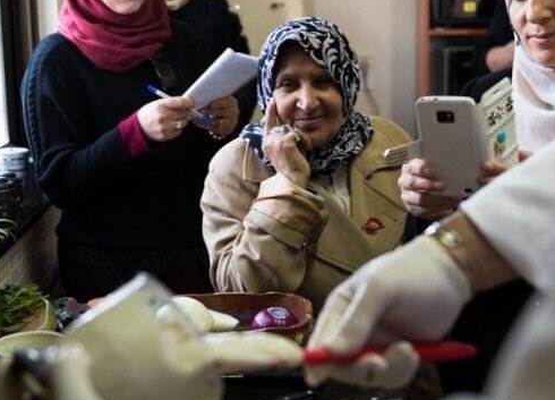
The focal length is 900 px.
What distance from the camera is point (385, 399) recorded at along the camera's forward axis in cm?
115

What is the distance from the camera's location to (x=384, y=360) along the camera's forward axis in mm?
815

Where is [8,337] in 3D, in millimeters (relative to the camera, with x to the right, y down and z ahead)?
(-384, 196, 1282)

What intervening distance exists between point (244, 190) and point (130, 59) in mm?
779

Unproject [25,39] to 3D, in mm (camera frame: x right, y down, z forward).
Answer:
(-965, -616, 3418)

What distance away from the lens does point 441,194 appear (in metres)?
1.62

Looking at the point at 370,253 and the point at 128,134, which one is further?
the point at 128,134

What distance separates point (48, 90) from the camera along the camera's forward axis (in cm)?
238

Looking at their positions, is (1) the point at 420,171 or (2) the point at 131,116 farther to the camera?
(2) the point at 131,116

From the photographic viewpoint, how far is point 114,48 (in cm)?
249

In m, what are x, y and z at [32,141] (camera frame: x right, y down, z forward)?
(-0.67, -0.16, 2.43)

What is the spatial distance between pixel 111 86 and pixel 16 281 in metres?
0.60

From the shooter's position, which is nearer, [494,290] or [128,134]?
[494,290]

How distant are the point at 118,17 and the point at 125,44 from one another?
84 mm

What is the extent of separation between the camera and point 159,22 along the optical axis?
2.63m

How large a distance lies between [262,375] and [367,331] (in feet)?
1.47

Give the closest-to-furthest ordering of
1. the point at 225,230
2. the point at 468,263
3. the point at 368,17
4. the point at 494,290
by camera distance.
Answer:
the point at 468,263
the point at 494,290
the point at 225,230
the point at 368,17

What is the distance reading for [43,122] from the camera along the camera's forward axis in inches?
93.6

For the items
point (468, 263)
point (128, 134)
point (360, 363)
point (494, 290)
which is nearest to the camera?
point (360, 363)

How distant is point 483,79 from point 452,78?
167 centimetres

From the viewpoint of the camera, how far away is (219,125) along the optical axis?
2485mm

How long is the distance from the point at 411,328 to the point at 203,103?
1.51m

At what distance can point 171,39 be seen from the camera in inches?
105
